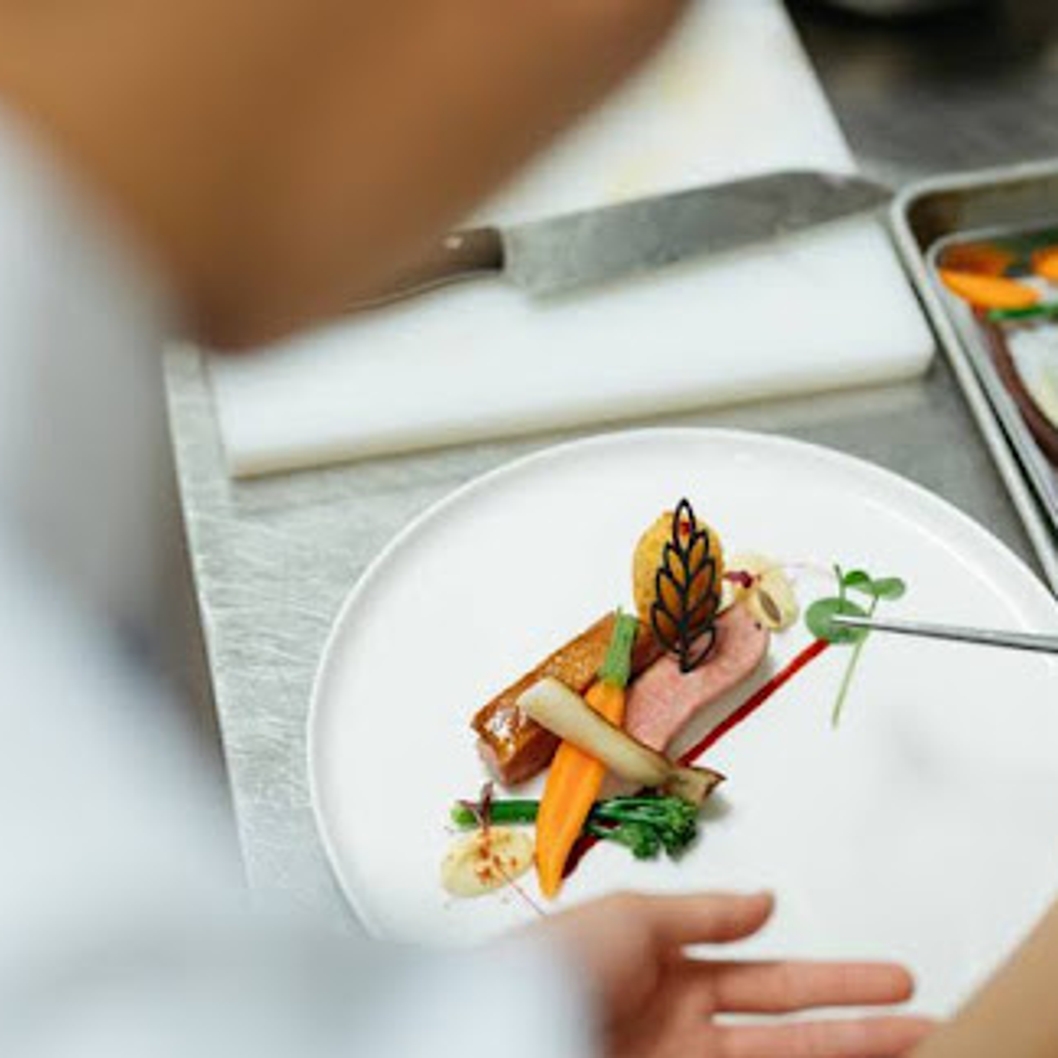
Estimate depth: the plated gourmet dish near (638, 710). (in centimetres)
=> About 100.3 centimetres
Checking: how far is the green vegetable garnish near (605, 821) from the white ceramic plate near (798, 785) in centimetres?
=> About 7.3 centimetres
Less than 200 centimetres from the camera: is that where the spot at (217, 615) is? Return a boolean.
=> True
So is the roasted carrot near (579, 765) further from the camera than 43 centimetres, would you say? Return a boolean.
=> True
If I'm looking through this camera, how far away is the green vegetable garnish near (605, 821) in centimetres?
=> About 98.2 centimetres
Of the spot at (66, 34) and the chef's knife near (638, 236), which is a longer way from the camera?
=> The chef's knife near (638, 236)
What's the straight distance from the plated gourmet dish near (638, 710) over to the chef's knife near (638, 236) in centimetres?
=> About 23.7 centimetres
